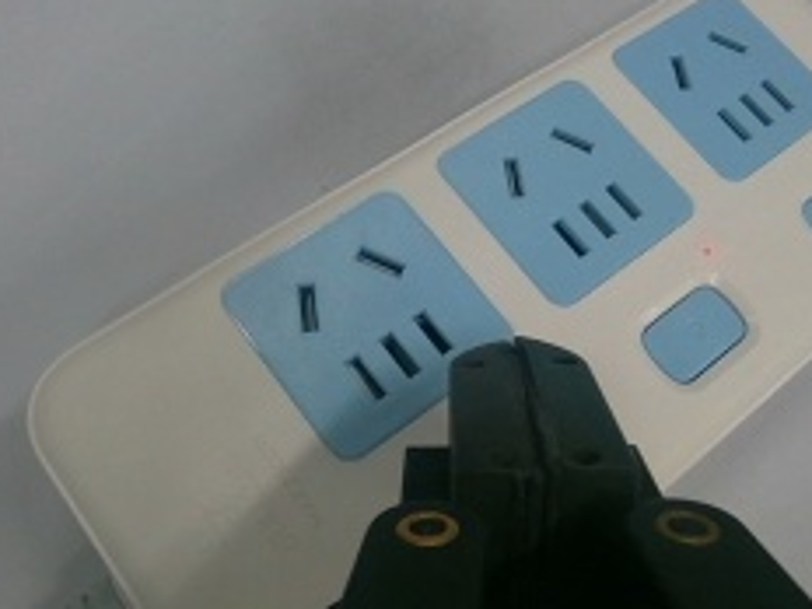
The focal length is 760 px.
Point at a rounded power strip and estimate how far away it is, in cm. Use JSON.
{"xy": [523, 253], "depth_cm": 12.5}
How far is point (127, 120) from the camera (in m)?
0.16
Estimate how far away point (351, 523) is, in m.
0.11
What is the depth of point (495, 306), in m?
0.12
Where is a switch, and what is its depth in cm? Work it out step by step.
Pixel: (694, 334)
Opposite edges: (670, 311), (719, 360)
Apparent span = √((719 − 670)² + (360 − 311)²) = 69 px
Physical span ≈ 1.1 cm
Depth = focal length × physical span ÷ apparent span = 760 × 1.1 ÷ 69 = 12.1 cm
